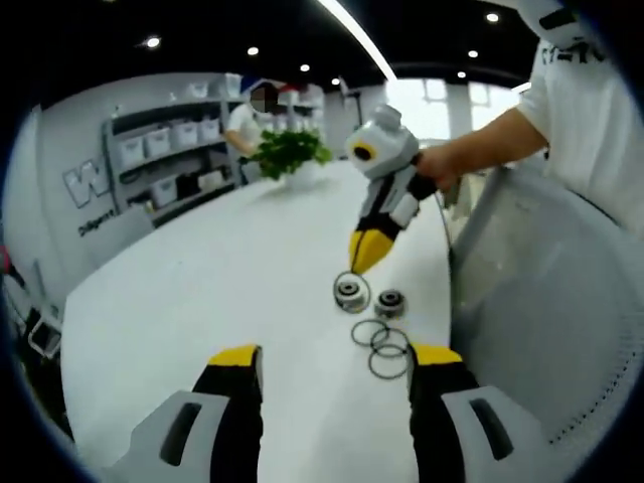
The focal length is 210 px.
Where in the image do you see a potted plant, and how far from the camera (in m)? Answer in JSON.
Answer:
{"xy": [287, 151], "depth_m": 0.814}

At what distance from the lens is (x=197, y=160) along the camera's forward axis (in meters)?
2.290

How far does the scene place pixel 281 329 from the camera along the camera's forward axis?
0.258 m

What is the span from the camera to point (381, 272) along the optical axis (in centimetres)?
34.0

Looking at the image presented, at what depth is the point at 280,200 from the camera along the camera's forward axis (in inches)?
32.35

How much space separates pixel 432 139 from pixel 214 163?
4.484 meters

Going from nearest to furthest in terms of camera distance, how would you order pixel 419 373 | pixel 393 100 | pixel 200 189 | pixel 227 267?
pixel 419 373 → pixel 227 267 → pixel 200 189 → pixel 393 100

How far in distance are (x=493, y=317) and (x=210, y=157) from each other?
321.4cm

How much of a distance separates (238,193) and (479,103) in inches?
210.47

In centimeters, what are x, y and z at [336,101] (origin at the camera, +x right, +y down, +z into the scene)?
(18.7, -359.5, 438.1)

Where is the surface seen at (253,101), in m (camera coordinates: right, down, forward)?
(-0.616, -1.186, 1.362)

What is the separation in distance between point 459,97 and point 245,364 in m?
5.640

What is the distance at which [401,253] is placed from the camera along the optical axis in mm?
383

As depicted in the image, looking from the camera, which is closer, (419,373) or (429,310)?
(419,373)

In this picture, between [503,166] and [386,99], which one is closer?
[503,166]

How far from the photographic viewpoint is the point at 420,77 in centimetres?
351.5

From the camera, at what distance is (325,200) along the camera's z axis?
0.733 metres

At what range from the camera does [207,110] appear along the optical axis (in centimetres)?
195.8

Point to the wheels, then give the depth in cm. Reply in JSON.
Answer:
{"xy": [349, 292], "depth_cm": 28.0}
